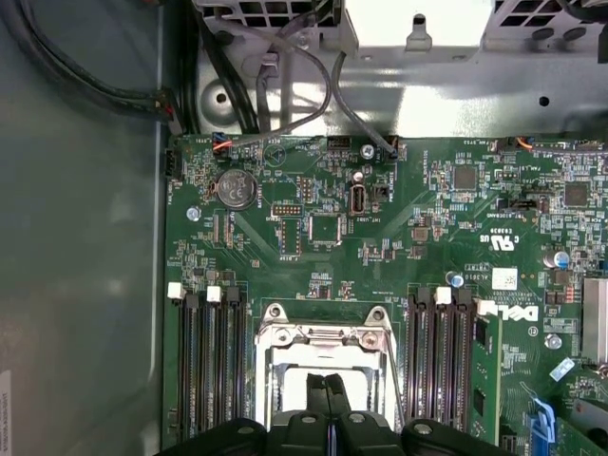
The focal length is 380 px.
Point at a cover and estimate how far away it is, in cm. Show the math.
Position in the image: (328, 334)
Edges: (255, 366), (397, 367)
Apparent size = √((397 − 255)² + (367 − 366)²) = 142 px
True size ≈ 7.6 cm
Distance = focal length × true size ÷ apparent size = 380 × 7.6 ÷ 142 = 20.3 cm
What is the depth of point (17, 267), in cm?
11.2
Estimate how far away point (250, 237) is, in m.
0.207
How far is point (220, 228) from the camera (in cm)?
20.8
